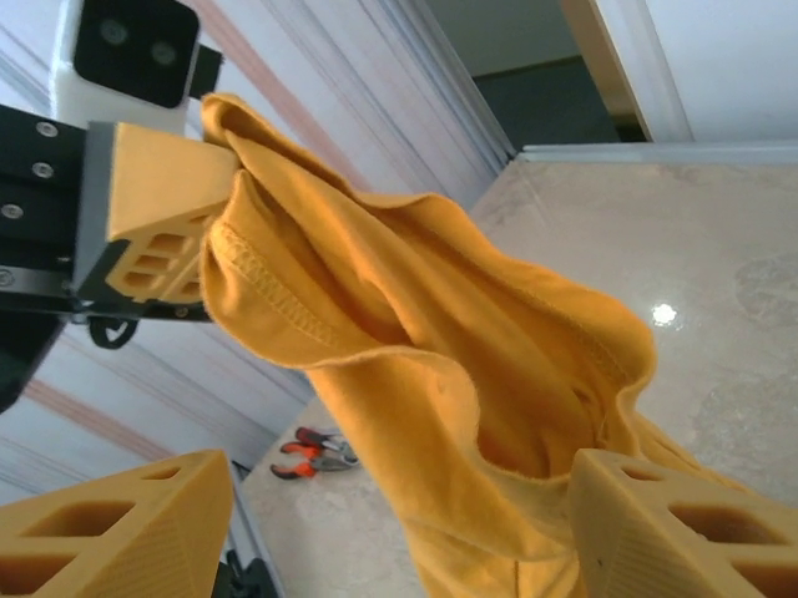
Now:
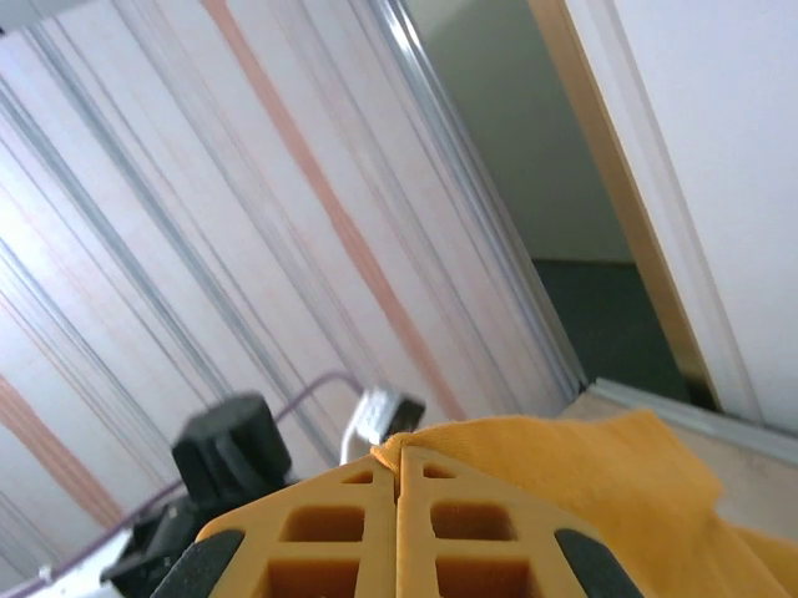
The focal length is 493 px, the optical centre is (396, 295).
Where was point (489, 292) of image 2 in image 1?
[388, 59]
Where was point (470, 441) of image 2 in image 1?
moved
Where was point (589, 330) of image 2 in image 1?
[527, 138]
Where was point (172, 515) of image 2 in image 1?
out of view
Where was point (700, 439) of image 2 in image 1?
[628, 168]
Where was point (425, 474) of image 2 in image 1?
on the gripper
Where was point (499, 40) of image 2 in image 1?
out of view
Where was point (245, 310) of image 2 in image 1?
hidden
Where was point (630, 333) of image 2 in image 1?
[568, 131]
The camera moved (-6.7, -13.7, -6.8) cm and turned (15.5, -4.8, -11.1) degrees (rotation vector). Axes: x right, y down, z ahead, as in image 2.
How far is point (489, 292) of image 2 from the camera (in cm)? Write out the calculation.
Same point in image 1: (388, 59)
Lens distortion: small
Corrected for the turn = (388, 59) rotated by (-15.5, 4.8, 11.1) degrees = (458, 212)
Disparity in y = 212 - 292 = -80 px
Pixels from centre = 212 - 295 = -83 px
Depth = (focal length · move down - pixels from centre · move ahead) / disparity = (493 · (-13.7) - (-83) · (-6.8)) / (-80) = (-6754.1 - 564.4) / (-80) = -7318.5 / (-80) = 91.5 cm
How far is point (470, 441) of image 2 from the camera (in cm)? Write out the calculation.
Same point in image 1: it moved, so can't triangulate
Depth by eye ≈ 9.7 cm
